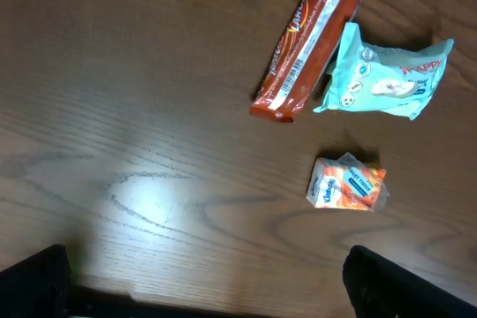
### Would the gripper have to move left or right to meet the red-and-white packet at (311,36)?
Right, I think.

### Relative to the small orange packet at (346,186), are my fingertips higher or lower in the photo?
In the photo, the fingertips appear lower than the small orange packet at (346,186).

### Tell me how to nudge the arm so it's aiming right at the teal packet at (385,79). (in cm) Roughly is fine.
I'd say 16 cm right and 2 cm up.

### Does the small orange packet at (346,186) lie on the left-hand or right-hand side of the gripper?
Right, I think.

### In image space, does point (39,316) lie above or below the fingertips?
In the picture, point (39,316) is below the fingertips.

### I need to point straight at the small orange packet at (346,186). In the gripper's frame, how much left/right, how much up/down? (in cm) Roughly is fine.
Move 15 cm right and 9 cm down.

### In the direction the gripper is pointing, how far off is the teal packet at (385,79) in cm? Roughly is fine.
Estimated 19 cm.

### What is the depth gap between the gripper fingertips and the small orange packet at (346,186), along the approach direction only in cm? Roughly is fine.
Approx. 20 cm.

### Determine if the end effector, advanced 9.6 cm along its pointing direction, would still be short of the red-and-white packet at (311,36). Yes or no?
Yes

